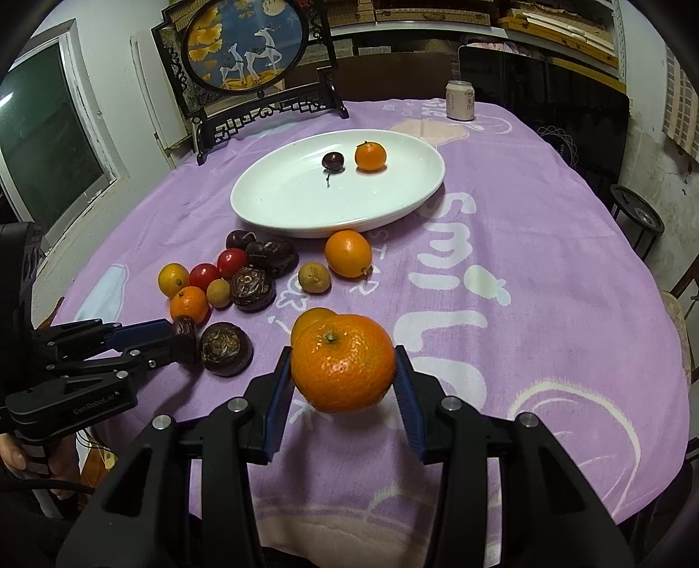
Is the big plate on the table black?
No, the big plate is white.
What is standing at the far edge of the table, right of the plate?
A drink can
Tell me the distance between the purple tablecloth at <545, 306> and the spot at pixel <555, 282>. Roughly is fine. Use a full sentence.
The spot at pixel <555, 282> lies at a distance from the purple tablecloth at <545, 306> of about 31 millimetres.
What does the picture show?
A gripper holds an orange citrus fruit over a table with a purple cloth, where various small fruits and a white plate sit, while another gripper is at the left.
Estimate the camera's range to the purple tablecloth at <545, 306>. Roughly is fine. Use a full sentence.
Along the camera's viewing axis, the purple tablecloth at <545, 306> is 164 millimetres out.
